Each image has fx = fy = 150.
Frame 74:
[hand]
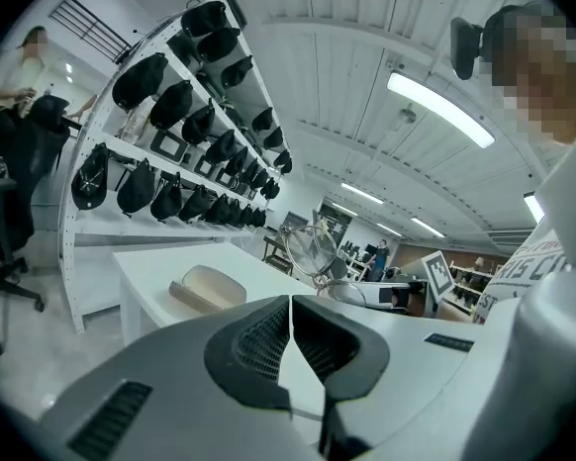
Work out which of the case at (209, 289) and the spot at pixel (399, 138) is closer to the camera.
The case at (209, 289).
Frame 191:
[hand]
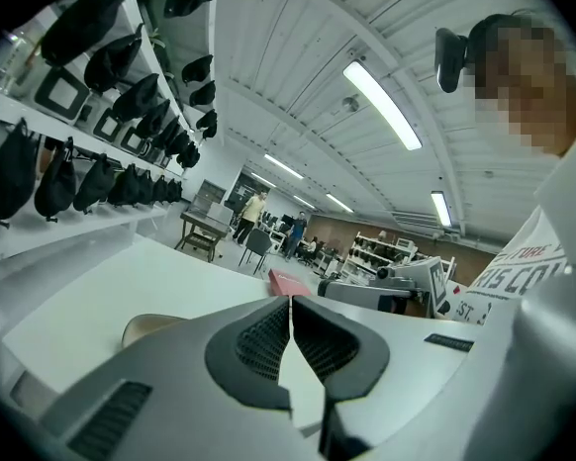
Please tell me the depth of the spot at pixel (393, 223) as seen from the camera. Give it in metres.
4.19 m.
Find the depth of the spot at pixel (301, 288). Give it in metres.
0.65 m.
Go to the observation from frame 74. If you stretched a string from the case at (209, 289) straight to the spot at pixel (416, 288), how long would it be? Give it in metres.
0.43 m.
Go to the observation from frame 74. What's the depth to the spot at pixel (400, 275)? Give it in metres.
0.20 m.
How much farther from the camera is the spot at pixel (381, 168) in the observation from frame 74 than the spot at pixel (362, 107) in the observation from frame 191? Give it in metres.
1.23 m.
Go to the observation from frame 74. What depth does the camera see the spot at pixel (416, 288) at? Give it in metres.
0.16 m.
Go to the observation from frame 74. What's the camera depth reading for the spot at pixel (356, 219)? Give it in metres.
4.32 m.
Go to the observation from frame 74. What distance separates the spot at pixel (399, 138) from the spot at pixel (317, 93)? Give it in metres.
1.40 m.
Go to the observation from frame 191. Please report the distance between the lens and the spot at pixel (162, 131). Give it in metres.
0.68 m.
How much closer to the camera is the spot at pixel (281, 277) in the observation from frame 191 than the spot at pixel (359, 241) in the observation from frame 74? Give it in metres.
3.62 m.
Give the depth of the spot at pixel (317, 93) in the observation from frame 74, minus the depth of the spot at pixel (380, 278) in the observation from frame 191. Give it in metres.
1.47 m.
